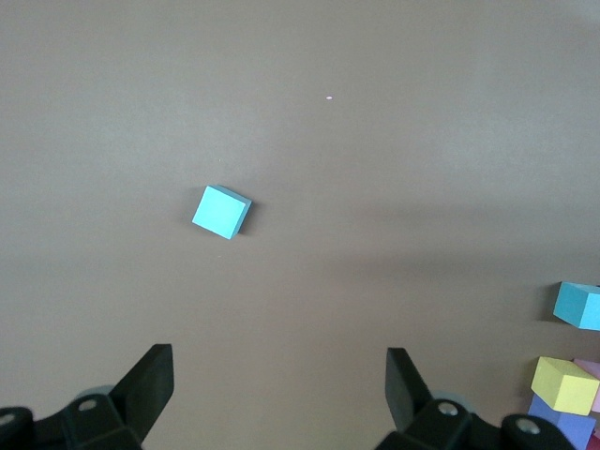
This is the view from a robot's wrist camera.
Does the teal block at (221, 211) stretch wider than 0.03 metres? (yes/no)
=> Yes
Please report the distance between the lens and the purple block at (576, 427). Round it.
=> 0.59 metres
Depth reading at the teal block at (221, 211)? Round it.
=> 0.53 metres
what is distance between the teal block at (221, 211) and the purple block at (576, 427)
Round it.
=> 0.67 metres
